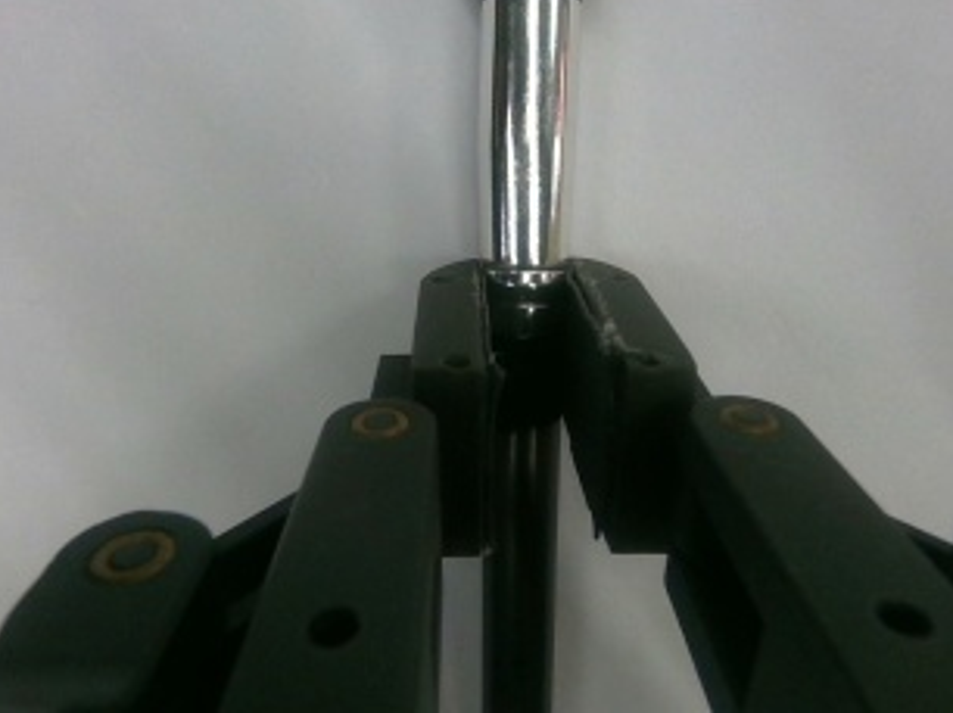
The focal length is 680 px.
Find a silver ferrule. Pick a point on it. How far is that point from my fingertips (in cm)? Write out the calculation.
Where the fingertips would meet: at (528, 378), depth ~ 11.2 cm
Silver ferrule: at (527, 20), depth ~ 8.4 cm
Forward = object depth - fingertip depth = 8.4 - 11.2 = -2.8 cm
Right of the fingertips ~ -0.2 cm
Down from the fingertips ~ -4.6 cm
Distance = sqrt(forward**2 + right**2 + down**2) = sqrt((-2.8)**2 + (-0.2)**2 + (-4.6)**2) = 5.4 cm
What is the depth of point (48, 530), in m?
0.114
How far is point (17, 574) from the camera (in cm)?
11.5
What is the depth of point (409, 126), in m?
0.103
